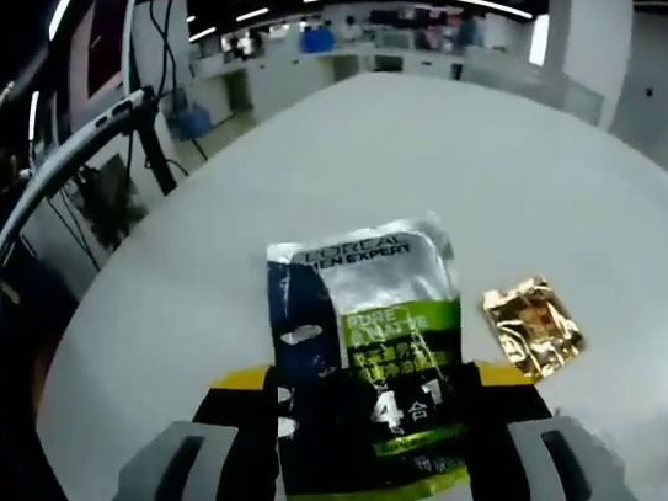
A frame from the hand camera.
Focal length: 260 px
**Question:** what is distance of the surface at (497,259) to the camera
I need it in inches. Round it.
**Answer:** 6 in or so.

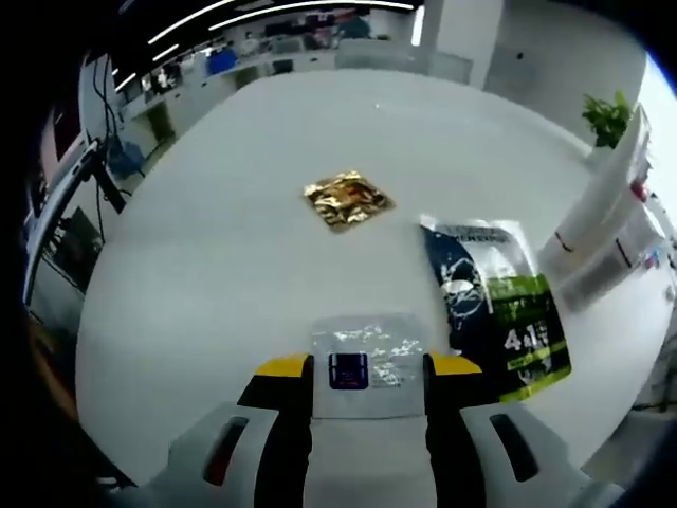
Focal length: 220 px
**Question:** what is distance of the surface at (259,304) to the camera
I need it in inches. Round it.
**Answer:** 6 in or so.

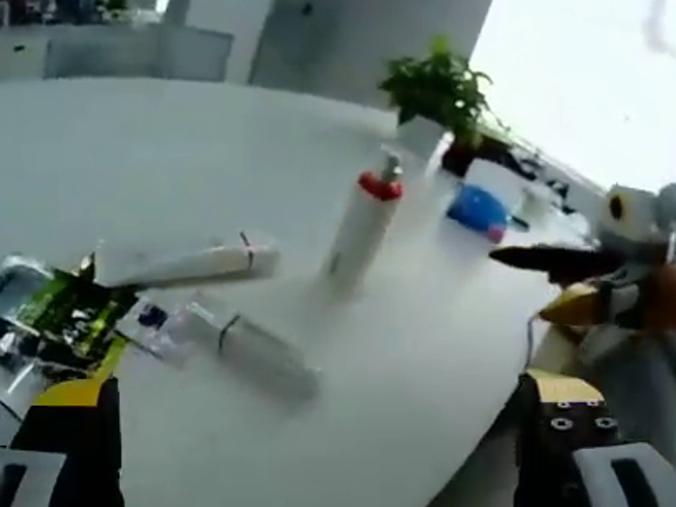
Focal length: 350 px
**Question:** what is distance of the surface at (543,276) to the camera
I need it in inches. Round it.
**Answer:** 25 in or so.

